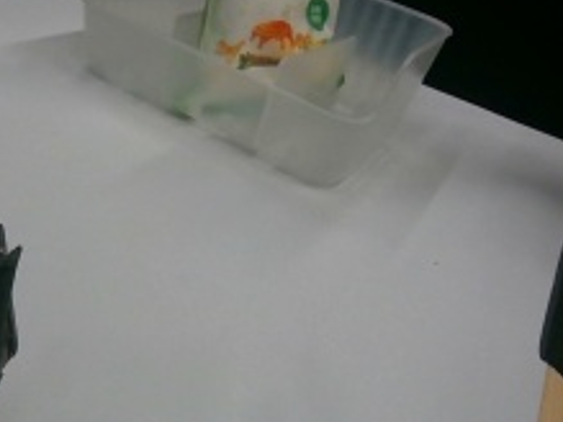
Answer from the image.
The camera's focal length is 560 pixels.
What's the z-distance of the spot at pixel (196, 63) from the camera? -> 344 millimetres.
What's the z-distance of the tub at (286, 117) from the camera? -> 334 millimetres.
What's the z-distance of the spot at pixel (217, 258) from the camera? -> 266 millimetres.
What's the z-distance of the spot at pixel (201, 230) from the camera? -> 282 millimetres.
